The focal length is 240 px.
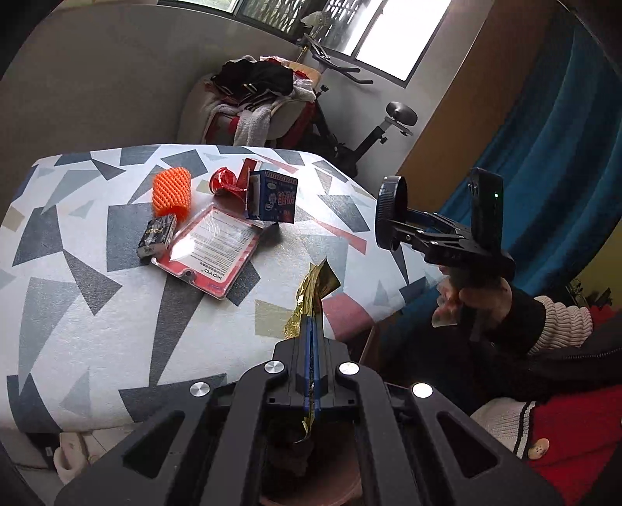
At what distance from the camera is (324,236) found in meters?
0.454

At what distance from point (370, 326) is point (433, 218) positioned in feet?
0.621

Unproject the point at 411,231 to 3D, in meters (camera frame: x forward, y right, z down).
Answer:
(0.227, 0.103, -0.028)

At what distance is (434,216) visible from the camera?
0.307 m

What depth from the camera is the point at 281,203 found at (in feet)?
1.239

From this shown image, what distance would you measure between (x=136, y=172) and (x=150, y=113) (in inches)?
34.10

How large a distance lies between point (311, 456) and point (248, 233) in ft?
1.766

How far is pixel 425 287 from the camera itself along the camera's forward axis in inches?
18.61

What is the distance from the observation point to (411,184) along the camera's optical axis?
1062 mm

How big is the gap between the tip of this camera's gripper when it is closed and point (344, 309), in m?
0.224

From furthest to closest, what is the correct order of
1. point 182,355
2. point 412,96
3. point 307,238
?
point 412,96 → point 307,238 → point 182,355

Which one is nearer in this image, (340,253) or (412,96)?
(340,253)

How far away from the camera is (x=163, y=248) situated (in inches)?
10.25

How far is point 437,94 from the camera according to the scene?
1.160 metres

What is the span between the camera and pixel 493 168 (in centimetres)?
76.0

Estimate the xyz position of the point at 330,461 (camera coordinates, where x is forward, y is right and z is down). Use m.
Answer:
(0.386, 0.046, 0.443)

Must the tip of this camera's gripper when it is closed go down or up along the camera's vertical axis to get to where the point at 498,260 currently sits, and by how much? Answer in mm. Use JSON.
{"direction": "up", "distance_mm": 33}

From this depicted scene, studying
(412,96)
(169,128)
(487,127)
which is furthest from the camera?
(412,96)

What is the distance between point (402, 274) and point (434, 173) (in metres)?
0.791

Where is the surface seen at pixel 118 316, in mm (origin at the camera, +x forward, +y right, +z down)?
(200, -214, 64)

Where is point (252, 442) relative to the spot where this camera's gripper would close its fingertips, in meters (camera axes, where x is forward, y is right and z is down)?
(-0.083, -0.014, 0.012)

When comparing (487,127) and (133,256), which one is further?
(487,127)

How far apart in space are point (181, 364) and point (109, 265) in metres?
0.166

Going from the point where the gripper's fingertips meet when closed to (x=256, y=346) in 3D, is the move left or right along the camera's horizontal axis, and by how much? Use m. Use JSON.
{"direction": "left", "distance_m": 0.059}

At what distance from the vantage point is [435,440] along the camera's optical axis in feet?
0.145

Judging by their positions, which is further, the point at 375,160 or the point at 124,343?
the point at 375,160

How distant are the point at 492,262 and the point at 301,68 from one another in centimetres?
145.6
